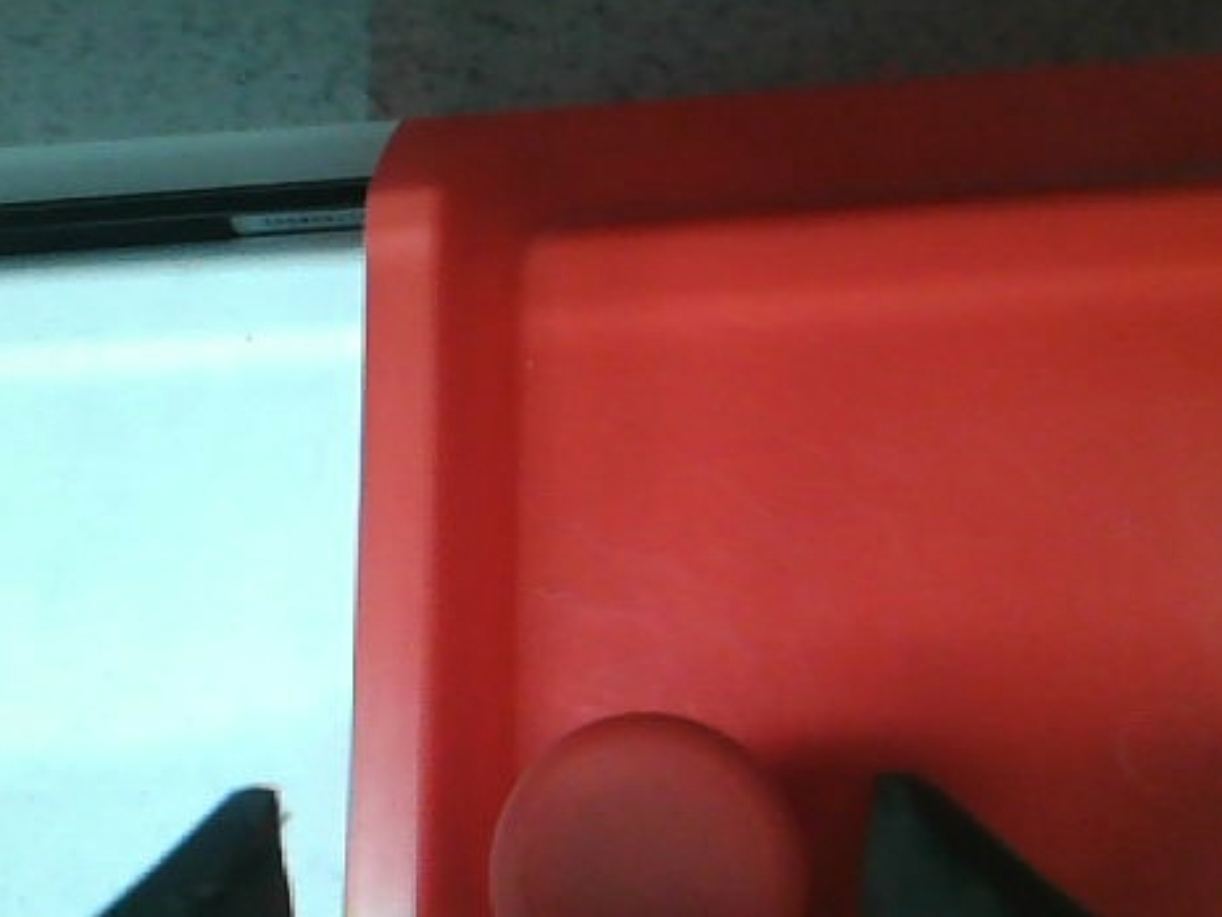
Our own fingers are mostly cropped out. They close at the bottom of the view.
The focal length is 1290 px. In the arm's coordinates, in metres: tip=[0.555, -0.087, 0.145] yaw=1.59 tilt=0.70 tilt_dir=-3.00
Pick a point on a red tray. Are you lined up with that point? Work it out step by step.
Red tray: pixel (954, 428)
Where the gripper would land, going straight down: (641, 905)
Gap right in the image ≈ 0.056 m
Gap up in the image ≈ 0.088 m
Image right, in the arm's axes = (cos(yaw), sin(yaw)) = (cos(1.59), sin(1.59)) = (-0.019, 1.000)
Image up, in the arm's axes = (-sin(yaw), cos(yaw)) = (-1.000, -0.019)
Move = gap right × image right + gap up × image up = 0.056 × (-0.019, 1.000) + 0.088 × (-1.000, -0.019) = (-0.089, 0.054) m
Target = tip + move = (0.555, -0.087) + (-0.089, 0.054) = (0.466, -0.033) m
Length of the move = √((-0.089)² + 0.054²) = 0.104 m
Lined up (within 0.02 m)? 0.104 ≥ 0.02, so no
